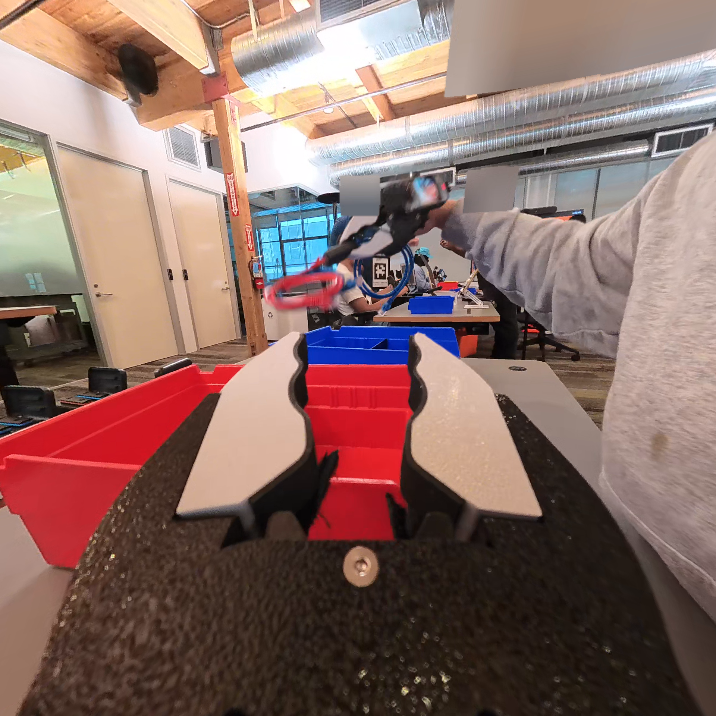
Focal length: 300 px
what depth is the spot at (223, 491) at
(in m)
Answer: 0.065 m
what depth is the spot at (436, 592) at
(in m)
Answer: 0.047 m
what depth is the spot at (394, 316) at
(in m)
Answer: 1.912 m
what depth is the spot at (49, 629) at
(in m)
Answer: 0.184 m
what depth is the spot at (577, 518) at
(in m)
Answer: 0.060 m
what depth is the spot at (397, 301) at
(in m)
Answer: 3.264 m
